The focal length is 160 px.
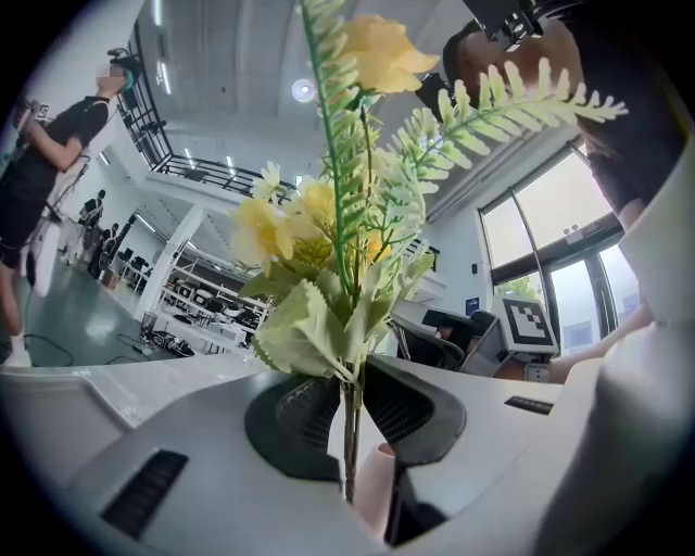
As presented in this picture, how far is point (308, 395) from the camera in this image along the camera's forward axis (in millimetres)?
106

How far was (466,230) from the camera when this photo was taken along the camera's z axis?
310.9cm

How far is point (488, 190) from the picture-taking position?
2.724 m

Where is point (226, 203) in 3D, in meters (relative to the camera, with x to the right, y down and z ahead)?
(-2.222, -1.327, 2.405)

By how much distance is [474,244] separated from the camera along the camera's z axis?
2.833m

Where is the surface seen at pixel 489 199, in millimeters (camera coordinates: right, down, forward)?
(3212, -1790, 2875)

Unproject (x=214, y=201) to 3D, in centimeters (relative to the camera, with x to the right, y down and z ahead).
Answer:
(-247.1, -138.6, 234.0)

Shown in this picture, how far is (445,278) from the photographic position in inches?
130.44

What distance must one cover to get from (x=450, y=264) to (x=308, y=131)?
16.497ft

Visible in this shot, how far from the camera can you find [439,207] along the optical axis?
3.717 m

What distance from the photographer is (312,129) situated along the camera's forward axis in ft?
11.570

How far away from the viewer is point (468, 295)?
262.8 cm

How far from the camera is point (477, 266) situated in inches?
103.42
